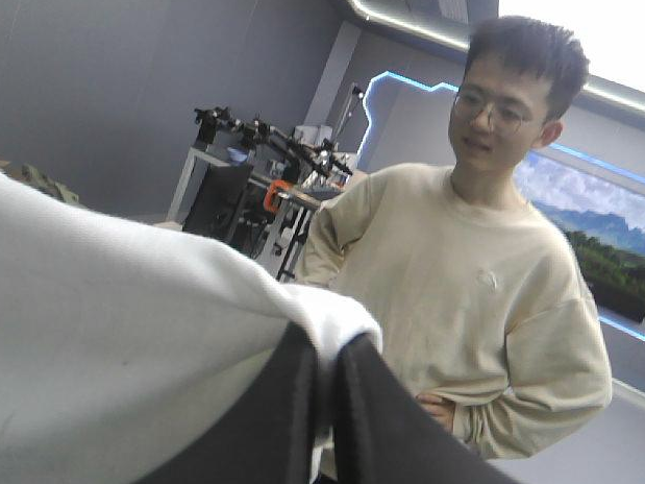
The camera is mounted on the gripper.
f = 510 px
Operator: Pixel (x=265, y=248) and pixel (x=206, y=74): distance?
(A) 506 cm (B) 283 cm (C) 158 cm (D) 88 cm
Robot: (C) 158 cm
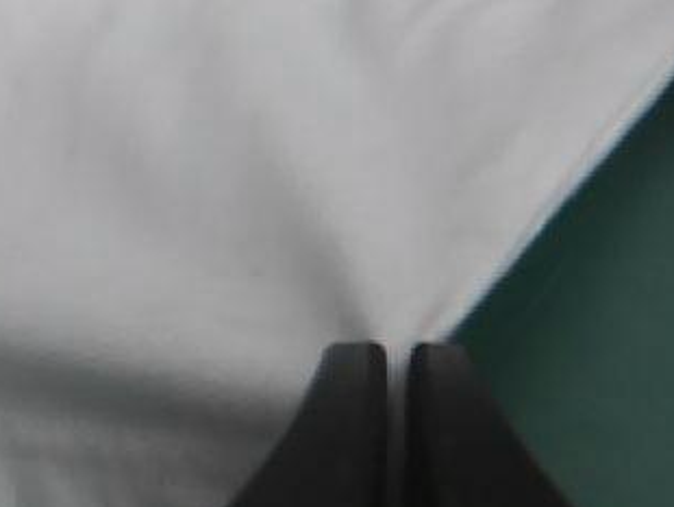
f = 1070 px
Operator: Pixel (x=283, y=503) and pixel (x=642, y=425): distance?
(A) 31 cm (B) 43 cm (C) 22 cm (D) 61 cm
Robot: (C) 22 cm
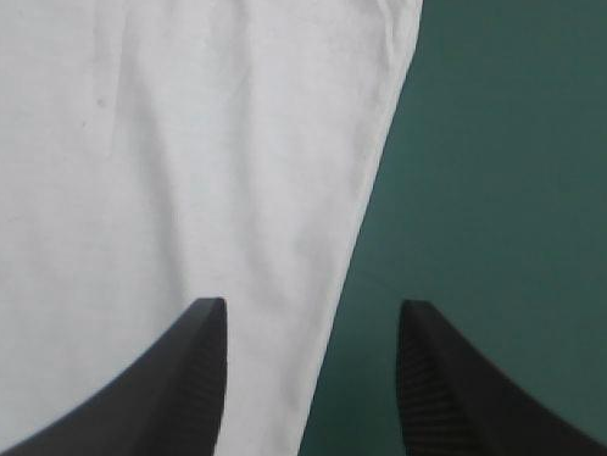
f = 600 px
Operator: Pixel (x=188, y=384) and pixel (x=83, y=311): distance?
(A) 11 cm (B) 21 cm
Robot: (B) 21 cm
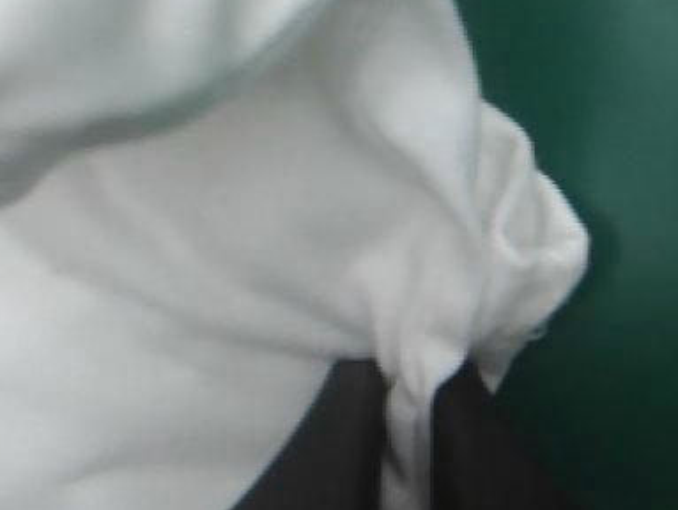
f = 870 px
Operator: Pixel (x=657, y=470) and pixel (x=223, y=335): distance?
(A) 2 cm (B) 4 cm (C) 6 cm
Robot: (C) 6 cm
